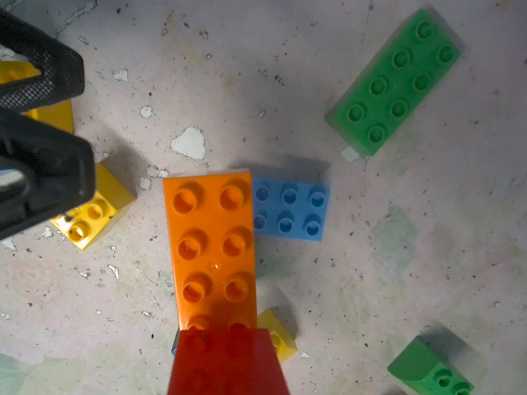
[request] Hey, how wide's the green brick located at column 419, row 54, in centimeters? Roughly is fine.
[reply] A gripper closing on the green brick located at column 419, row 54 needs an opening of about 3 centimeters.
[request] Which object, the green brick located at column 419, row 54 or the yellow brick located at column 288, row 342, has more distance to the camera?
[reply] Measured from the camera, the farther of the green brick located at column 419, row 54 and the yellow brick located at column 288, row 342 is the yellow brick.
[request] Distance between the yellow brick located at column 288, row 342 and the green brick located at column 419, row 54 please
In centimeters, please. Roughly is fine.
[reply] Measured point to point, the yellow brick located at column 288, row 342 and the green brick located at column 419, row 54 are 17 centimeters apart.
